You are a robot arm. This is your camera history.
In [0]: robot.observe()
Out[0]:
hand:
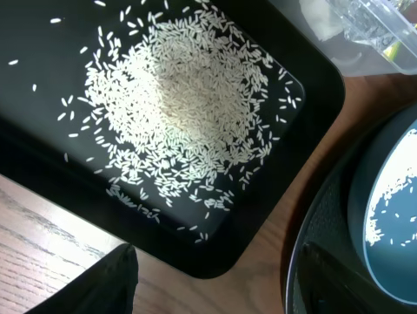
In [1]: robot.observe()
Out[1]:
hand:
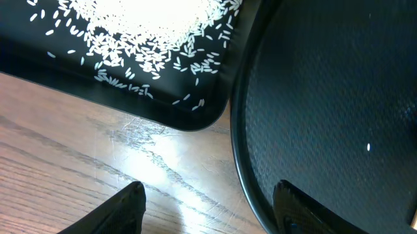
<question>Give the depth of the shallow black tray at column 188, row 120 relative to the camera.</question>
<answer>~0.173 m.</answer>
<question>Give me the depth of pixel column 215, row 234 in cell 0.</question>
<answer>~0.250 m.</answer>
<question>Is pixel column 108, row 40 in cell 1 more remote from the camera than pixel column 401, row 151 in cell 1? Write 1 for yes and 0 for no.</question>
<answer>0</answer>
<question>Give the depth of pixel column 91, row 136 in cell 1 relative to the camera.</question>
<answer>~0.189 m.</answer>
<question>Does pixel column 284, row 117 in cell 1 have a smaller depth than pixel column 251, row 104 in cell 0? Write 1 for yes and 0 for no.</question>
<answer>1</answer>
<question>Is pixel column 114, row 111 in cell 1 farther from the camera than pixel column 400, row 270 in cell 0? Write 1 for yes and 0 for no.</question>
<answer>0</answer>
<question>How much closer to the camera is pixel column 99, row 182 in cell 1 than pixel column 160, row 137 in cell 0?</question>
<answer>0.032 m.</answer>
